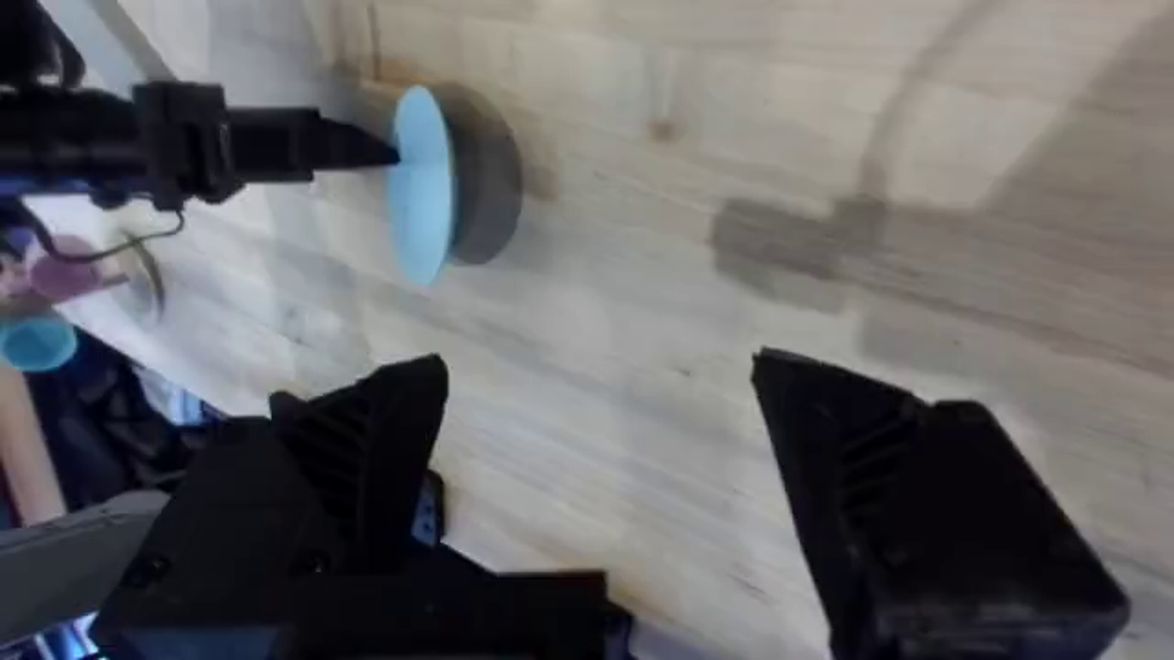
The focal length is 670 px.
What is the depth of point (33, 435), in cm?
127.3
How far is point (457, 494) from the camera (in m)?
0.52
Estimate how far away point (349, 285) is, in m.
0.50
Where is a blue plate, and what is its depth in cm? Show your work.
Location: (422, 182)
Edge pixels: (421, 88), (421, 285)
Size in the image = 285 - 88 = 197 px
Actual size ≈ 11.1 cm
Depth = focal length · actual size / size in the image = 670 · 11.1 / 197 = 37.8 cm
